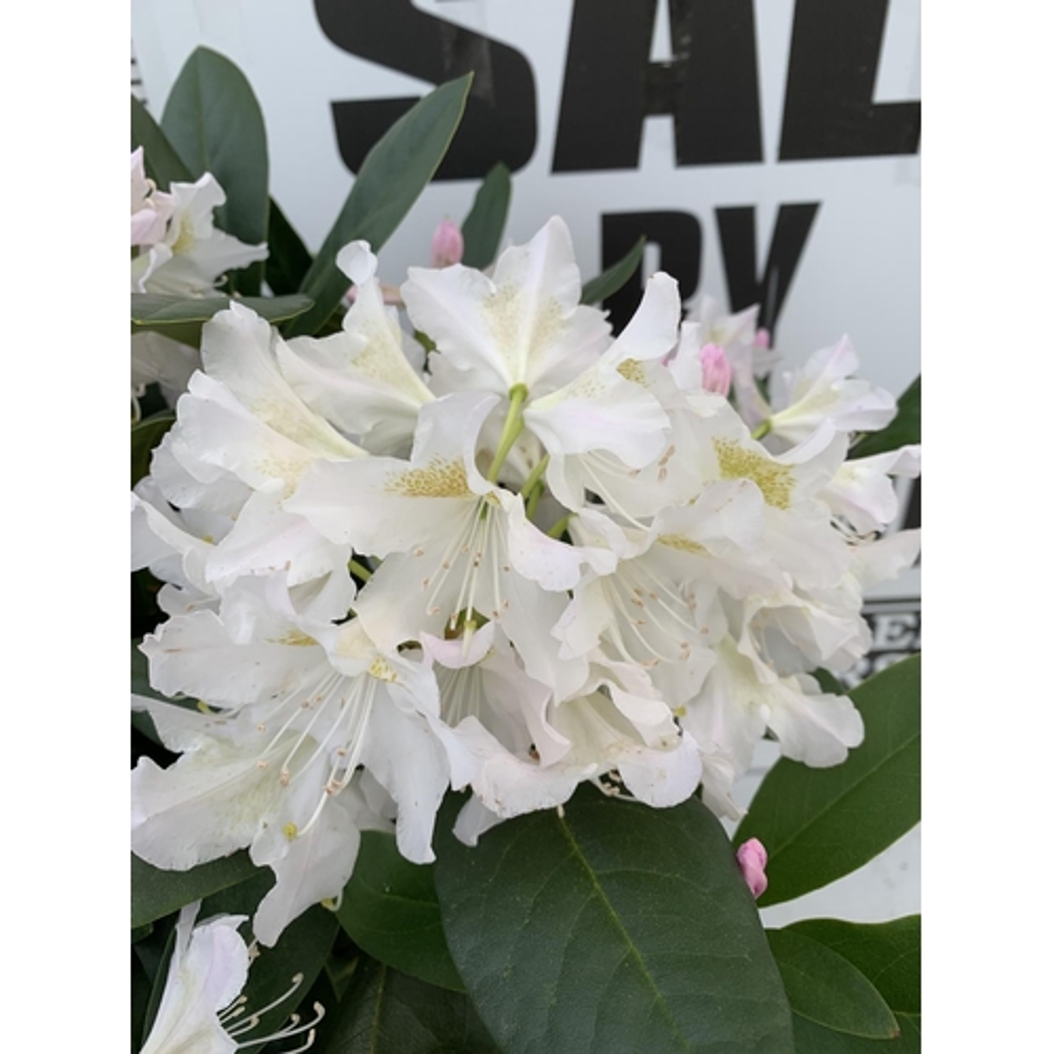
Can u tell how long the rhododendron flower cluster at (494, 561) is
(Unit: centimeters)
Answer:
16.1
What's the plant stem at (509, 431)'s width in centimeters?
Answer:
0.3
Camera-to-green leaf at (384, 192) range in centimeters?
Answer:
38.0
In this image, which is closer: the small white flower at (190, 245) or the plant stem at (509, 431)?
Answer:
plant stem
